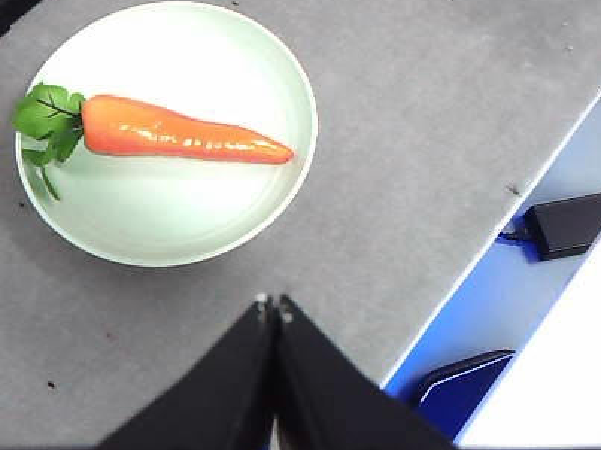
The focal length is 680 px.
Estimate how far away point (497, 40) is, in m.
0.51
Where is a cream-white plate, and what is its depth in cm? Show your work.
Pixel: (188, 57)
Opposite edges: (130, 264), (206, 5)
Size in pixels = √((206 − 130)² + (264 − 5)²) = 270 px
Real size ≈ 19.2 cm
Depth = focal length × real size ÷ size in pixels = 680 × 19.2 ÷ 270 = 48.4 cm
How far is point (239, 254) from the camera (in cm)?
44.2
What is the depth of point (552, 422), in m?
0.37
